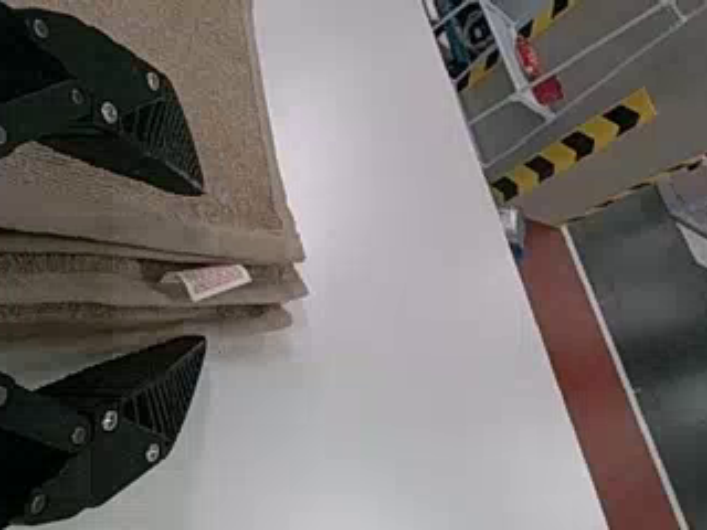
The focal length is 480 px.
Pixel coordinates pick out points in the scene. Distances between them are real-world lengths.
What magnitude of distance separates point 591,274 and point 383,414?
3028 millimetres

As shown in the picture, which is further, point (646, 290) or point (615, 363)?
point (646, 290)

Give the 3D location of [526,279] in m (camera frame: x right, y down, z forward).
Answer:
(0.848, 0.070, 2.305)

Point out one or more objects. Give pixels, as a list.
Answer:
- small white tag (215, 279)

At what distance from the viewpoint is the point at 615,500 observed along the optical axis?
6.566 ft

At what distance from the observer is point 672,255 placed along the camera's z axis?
476.4 centimetres

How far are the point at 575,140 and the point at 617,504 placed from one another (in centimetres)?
157.4

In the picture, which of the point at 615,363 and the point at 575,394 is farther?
the point at 615,363

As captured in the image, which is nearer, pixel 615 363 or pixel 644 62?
pixel 644 62

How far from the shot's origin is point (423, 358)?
1.009 feet

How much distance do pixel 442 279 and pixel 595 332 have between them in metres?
2.61

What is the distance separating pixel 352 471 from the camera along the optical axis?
0.789 feet

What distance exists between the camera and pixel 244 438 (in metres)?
0.21

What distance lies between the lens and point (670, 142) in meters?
2.07

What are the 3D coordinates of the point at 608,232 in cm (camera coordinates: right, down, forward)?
(193.6, -24.3, 353.6)

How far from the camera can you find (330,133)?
1.137ft

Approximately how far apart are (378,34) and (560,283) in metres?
2.38

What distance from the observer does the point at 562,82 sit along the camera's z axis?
2.04 m
